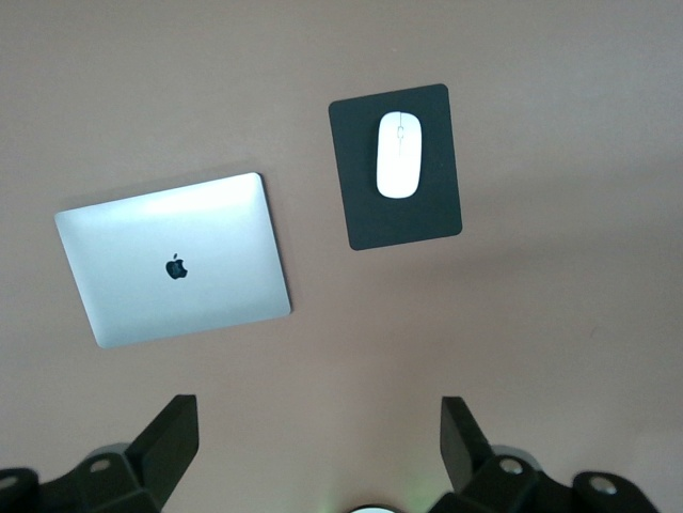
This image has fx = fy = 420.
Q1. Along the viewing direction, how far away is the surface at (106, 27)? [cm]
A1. 54 centimetres

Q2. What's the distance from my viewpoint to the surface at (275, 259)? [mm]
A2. 600 millimetres

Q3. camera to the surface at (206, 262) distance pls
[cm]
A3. 60 centimetres

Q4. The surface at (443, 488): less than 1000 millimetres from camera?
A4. yes

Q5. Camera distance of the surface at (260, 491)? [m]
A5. 0.69 metres

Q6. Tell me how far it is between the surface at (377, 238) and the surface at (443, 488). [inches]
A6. 17 inches

